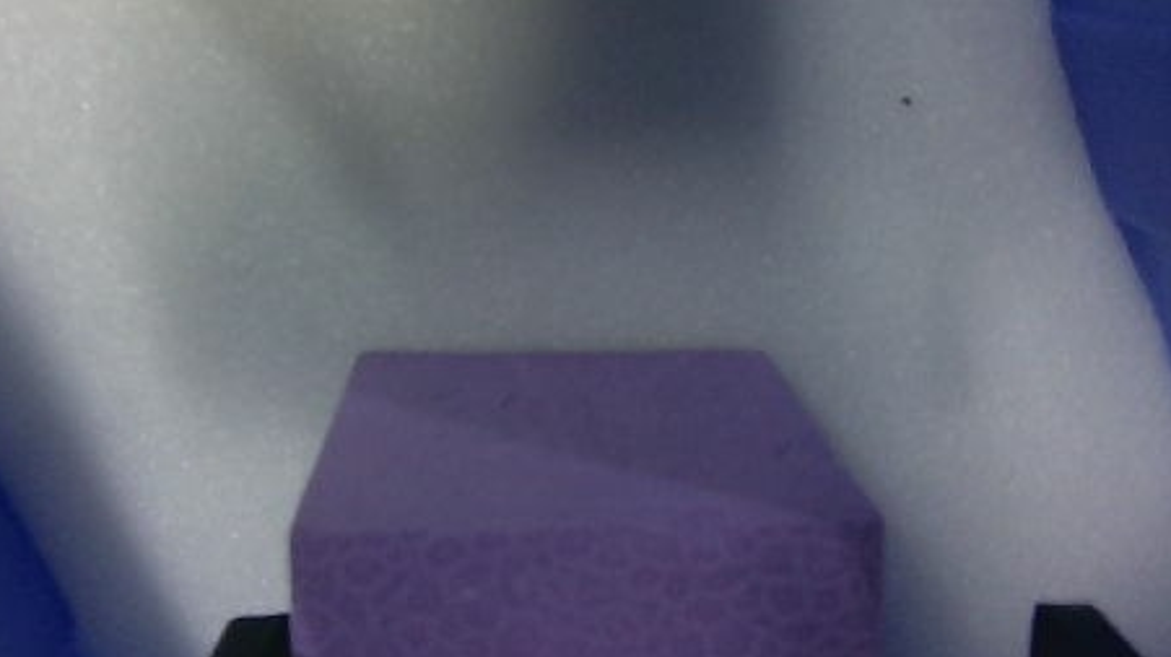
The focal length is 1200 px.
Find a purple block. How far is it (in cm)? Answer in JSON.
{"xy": [580, 582], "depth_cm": 12.3}
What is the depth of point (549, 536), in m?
0.122
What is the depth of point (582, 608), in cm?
12.4
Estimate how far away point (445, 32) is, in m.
0.167
